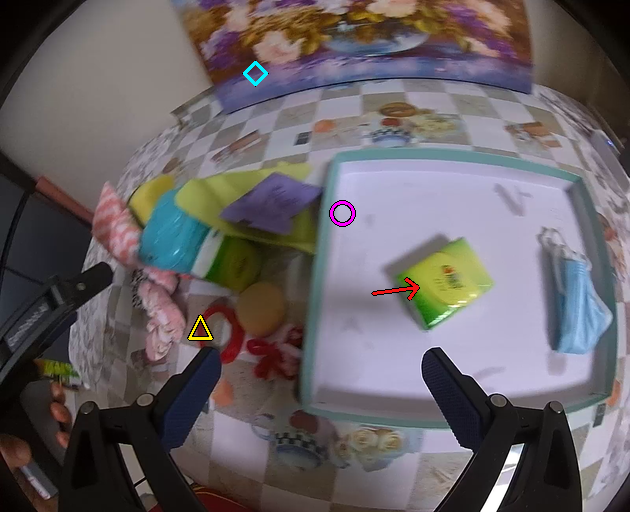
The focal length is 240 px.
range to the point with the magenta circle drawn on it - 22.5 centimetres.
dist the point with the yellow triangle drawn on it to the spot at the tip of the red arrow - 21.3 centimetres.
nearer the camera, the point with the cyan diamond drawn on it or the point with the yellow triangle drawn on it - The point with the yellow triangle drawn on it.
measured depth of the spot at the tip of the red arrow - 16.1 centimetres.
